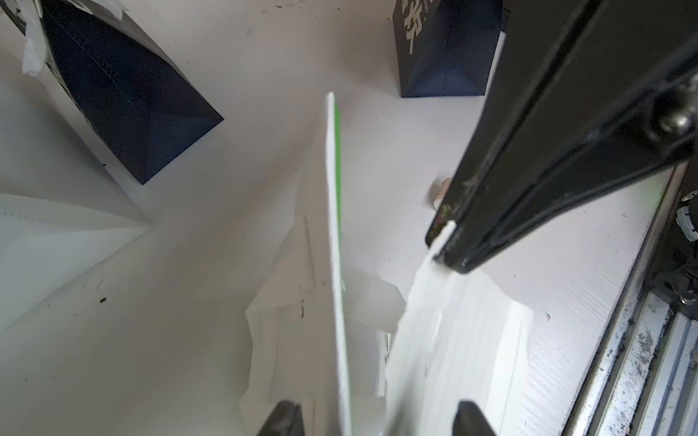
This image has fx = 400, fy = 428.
### What's the range from the camera to the point at [664, 413] in cm?
32.9 centimetres

### How far is the point at [351, 53] located from the point at [164, 129] in cm?
22.1 centimetres

### What's the spatial distance between the point at [127, 434] and the point at [411, 100] in cm?
38.2 centimetres

### Is the point at [351, 53] less than 30 centimetres away from where the picture was taken?
No

### Depth reading at the point at [127, 434] in cm?
32.0 centimetres

### I'm trying to tell which is farther from the camera, the point at [411, 100] or the point at [561, 394].
The point at [411, 100]

### Next, the distance between the point at [678, 252] and the point at [664, 413]. (Unit: cm)
14.4 centimetres

### Depth of the point at [678, 252] from the viewer in cm?
37.3 centimetres

